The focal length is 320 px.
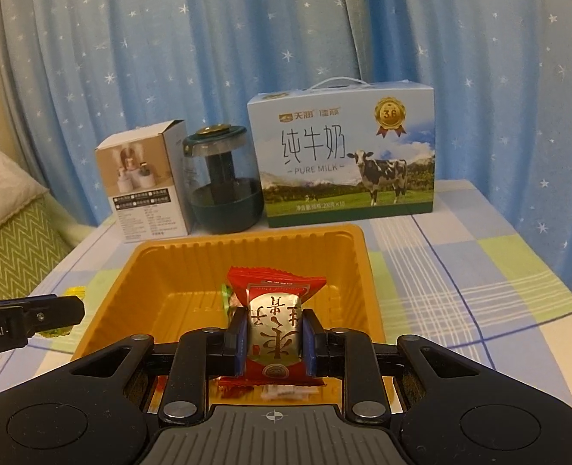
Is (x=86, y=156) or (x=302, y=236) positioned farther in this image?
(x=86, y=156)

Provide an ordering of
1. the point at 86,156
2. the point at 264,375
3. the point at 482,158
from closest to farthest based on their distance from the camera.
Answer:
the point at 264,375 < the point at 482,158 < the point at 86,156

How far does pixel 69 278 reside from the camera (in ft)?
1.518

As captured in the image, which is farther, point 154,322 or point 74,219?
point 74,219

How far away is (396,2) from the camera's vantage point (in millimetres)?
518

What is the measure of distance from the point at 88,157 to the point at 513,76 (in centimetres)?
133.6

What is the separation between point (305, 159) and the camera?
467 millimetres

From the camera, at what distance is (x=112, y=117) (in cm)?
86.6

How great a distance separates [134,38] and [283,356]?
37.29 inches

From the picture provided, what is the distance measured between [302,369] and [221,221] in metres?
0.402

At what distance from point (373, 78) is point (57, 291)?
27.35 inches

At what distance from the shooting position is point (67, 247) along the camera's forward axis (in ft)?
3.519

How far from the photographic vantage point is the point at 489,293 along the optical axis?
1.053ft

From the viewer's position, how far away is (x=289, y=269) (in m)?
0.368

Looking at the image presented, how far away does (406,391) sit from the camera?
75mm

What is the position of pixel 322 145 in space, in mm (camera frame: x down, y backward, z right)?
(-126, -456, 54)

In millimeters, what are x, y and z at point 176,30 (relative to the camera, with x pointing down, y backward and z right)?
(-519, -673, -274)

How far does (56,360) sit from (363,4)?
0.755 metres

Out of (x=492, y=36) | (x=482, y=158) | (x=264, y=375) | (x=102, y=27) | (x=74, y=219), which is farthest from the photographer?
(x=74, y=219)

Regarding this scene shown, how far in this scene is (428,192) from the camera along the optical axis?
0.480m

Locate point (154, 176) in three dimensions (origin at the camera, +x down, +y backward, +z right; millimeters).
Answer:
(-93, -489, -212)

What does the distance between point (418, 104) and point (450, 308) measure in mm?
286

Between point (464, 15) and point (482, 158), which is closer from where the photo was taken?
point (464, 15)
